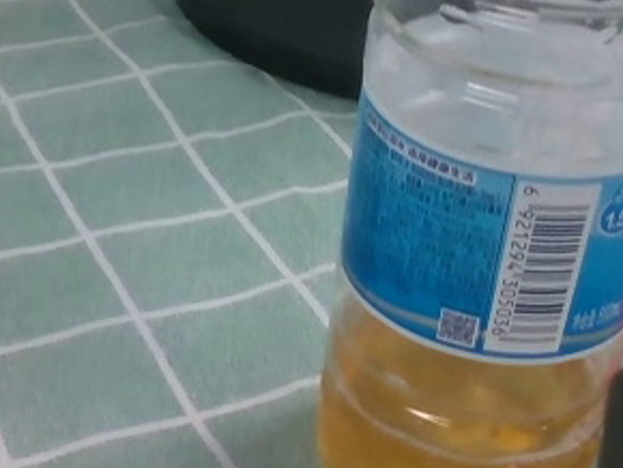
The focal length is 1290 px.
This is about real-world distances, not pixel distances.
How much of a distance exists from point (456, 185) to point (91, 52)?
0.26 meters

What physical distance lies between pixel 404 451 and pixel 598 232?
0.223 ft

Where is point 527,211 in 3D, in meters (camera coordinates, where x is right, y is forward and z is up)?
(0.038, 0.235, 0.004)

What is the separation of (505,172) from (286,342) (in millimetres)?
129

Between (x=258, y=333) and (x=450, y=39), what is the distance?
0.14m

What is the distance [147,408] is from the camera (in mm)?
322

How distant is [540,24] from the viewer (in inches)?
8.67

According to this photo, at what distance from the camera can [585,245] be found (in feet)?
0.79

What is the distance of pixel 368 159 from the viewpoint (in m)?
0.25

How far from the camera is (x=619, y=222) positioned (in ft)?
0.79

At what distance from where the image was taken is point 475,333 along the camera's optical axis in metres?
0.25

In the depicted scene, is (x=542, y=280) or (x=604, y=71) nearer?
(x=604, y=71)

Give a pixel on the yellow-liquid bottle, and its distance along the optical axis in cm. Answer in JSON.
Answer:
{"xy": [533, 198], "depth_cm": 23.4}

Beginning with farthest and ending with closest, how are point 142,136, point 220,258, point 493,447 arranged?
point 142,136 > point 220,258 > point 493,447

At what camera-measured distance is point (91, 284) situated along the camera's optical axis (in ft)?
1.18

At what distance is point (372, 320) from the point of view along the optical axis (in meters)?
0.27

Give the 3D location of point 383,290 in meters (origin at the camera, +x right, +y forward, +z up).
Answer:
(0.014, 0.258, -0.011)

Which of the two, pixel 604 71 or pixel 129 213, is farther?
pixel 129 213
